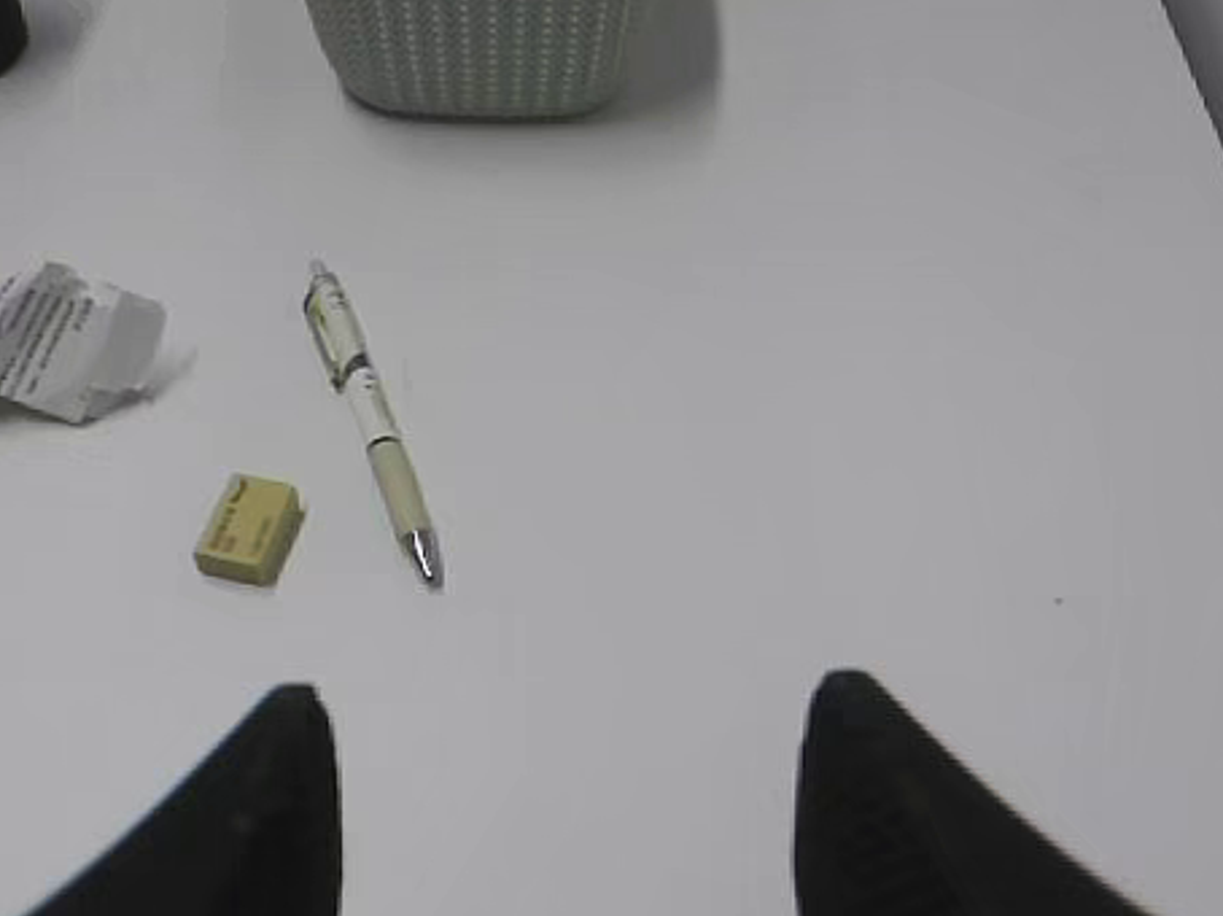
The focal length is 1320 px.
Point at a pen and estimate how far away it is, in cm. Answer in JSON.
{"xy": [329, 311], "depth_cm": 46.2}
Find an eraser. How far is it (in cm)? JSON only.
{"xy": [246, 540], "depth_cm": 39.7}
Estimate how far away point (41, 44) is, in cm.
56.3
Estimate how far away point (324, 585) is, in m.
0.40
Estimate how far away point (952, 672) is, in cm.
39.4
